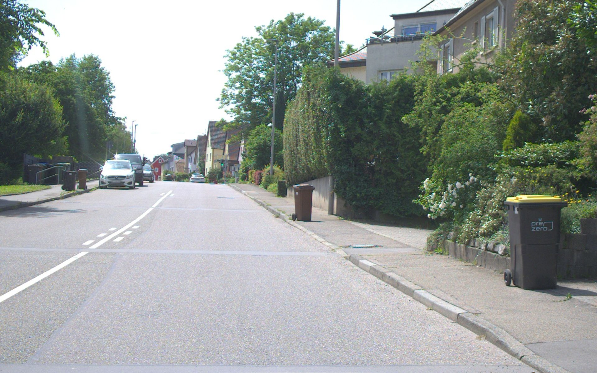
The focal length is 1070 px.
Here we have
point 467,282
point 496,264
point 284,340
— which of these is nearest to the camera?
point 284,340

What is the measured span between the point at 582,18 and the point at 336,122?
49.2ft

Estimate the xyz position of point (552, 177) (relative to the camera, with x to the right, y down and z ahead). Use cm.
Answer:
(359, -8, 1493)

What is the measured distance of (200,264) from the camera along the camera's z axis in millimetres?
16207

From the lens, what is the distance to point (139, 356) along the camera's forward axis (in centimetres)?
858

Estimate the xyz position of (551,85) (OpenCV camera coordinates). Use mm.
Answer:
(3929, -1482, 16445)

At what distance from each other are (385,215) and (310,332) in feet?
65.7

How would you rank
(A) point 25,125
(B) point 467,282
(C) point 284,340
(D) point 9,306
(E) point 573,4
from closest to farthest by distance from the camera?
(C) point 284,340 → (D) point 9,306 → (B) point 467,282 → (E) point 573,4 → (A) point 25,125

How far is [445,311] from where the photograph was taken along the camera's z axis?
11111 mm

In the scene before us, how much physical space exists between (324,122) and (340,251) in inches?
484

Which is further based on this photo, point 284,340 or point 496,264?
point 496,264

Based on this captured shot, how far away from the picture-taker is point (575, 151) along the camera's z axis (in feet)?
49.2

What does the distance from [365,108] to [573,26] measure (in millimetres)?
13900

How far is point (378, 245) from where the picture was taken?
66.2 feet

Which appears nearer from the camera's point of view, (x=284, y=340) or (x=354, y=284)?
(x=284, y=340)

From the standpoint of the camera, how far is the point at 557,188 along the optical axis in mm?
14922

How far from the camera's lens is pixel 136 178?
5651 cm

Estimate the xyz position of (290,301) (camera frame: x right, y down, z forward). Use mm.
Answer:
(-72, 1345, 12113)

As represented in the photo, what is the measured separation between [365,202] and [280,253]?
1109cm

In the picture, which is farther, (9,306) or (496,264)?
(496,264)

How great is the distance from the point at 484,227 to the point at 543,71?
267cm

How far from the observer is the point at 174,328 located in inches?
397

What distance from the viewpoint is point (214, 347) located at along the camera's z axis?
358 inches
